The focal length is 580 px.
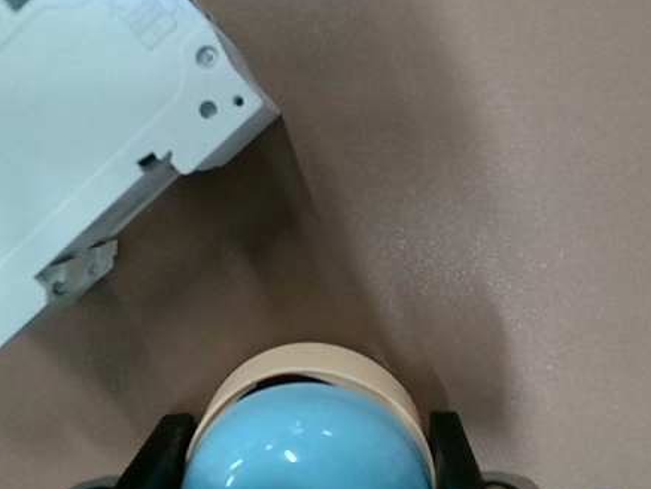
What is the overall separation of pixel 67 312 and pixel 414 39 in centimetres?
11.0

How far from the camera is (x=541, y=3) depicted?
0.436ft

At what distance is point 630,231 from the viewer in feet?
0.466

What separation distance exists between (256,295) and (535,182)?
0.246ft

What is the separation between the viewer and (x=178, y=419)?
5.99 inches

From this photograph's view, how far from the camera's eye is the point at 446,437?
0.452 feet

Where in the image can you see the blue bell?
[300, 461]

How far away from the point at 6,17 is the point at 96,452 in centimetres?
10.9

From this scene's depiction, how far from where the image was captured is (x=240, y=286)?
14.7 cm

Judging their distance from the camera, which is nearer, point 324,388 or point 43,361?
point 324,388

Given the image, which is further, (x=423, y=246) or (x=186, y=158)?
(x=423, y=246)

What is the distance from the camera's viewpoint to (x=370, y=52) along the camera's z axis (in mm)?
136

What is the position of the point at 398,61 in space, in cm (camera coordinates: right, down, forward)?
(1.8, -4.4, 13.6)

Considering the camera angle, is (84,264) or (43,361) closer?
(84,264)

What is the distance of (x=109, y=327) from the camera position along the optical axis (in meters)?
0.149

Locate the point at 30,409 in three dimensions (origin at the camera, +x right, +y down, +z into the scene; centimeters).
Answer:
(-7.7, 4.3, 15.3)

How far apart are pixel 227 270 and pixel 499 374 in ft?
0.247

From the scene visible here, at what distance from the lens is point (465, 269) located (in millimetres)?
145
